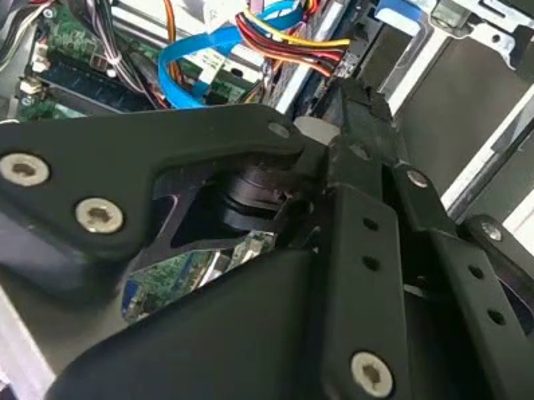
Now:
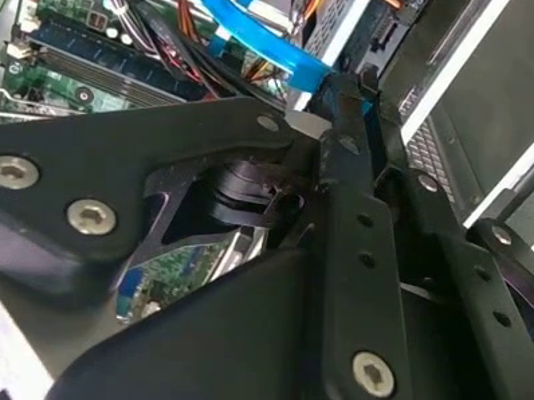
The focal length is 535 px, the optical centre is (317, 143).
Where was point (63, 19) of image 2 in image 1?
[70, 59]
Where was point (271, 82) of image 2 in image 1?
hidden
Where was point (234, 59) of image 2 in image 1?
[218, 97]
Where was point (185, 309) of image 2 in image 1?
on the gripper
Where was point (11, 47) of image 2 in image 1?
[24, 84]
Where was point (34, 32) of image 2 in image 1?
[43, 72]
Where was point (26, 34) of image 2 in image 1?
[36, 74]
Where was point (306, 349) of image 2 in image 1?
on the gripper
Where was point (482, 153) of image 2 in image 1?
hidden
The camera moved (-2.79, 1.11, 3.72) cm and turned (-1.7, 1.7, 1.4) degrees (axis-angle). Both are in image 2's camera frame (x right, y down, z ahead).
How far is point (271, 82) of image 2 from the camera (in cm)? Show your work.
Same point in image 1: hidden, so can't triangulate
Estimated depth ≈ 28.4 cm
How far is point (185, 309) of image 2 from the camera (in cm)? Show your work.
Same point in image 1: it moves with the camera, so can't triangulate
Estimated depth ≈ 7.0 cm
